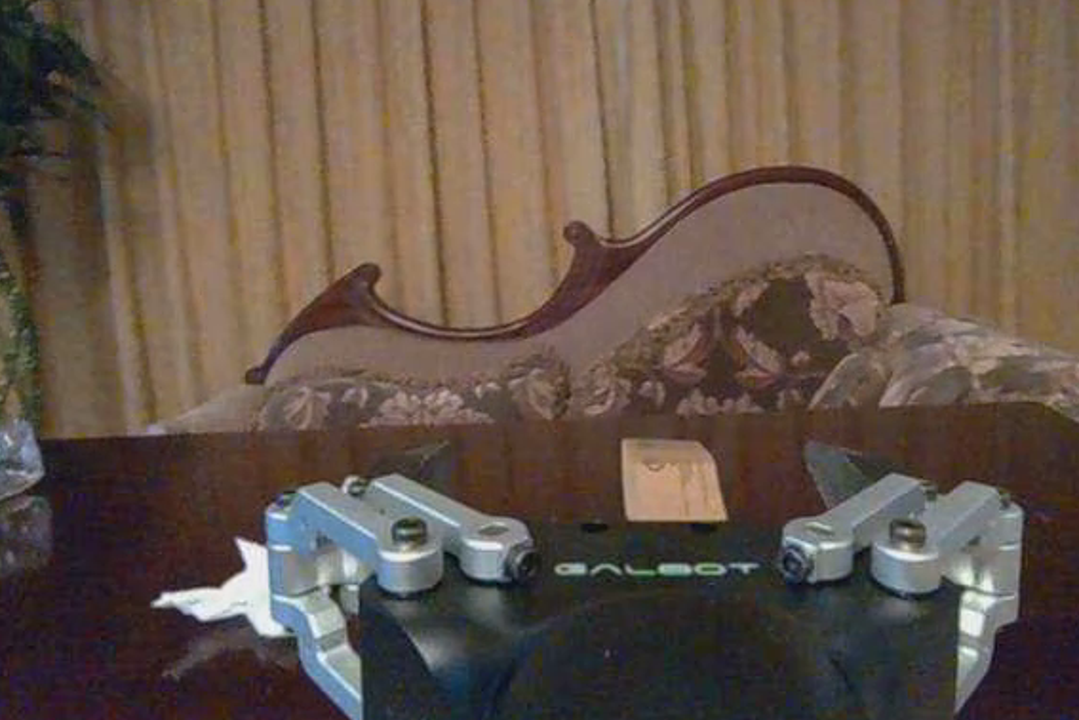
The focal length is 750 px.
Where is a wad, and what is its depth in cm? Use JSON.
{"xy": [227, 593], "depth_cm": 41.6}
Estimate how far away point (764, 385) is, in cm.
159.1
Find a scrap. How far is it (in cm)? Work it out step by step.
Location: (674, 480)
Edge pixels: (621, 480), (720, 480)
Apparent span = 720 - 621 = 99 px
Actual span: about 6.5 cm
Distance = focal length * actual span / apparent span = 750 * 6.5 / 99 = 49.2 cm
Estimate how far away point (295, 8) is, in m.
2.378
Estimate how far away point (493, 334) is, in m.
1.929
